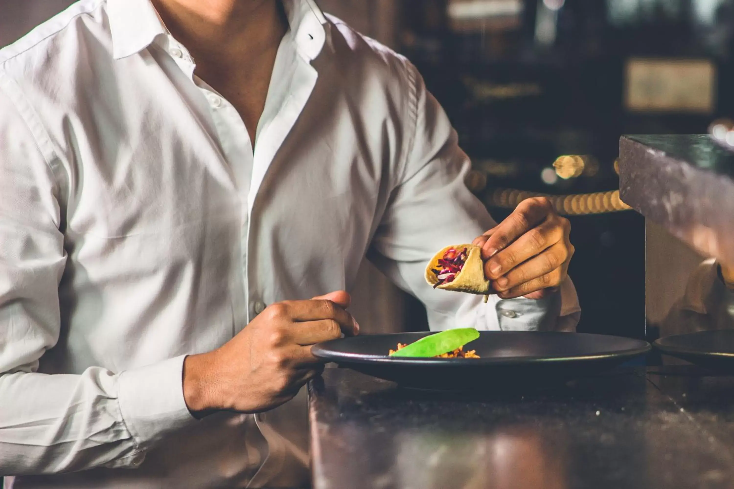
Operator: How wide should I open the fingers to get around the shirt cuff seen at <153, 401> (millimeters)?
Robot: 72 mm
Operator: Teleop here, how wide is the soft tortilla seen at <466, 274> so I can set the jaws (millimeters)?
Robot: 55 mm
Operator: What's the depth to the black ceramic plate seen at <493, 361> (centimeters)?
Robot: 93.7 cm
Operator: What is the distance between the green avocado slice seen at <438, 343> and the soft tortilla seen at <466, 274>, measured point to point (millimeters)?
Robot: 131 mm
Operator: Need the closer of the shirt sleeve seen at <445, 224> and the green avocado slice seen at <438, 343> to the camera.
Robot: the green avocado slice
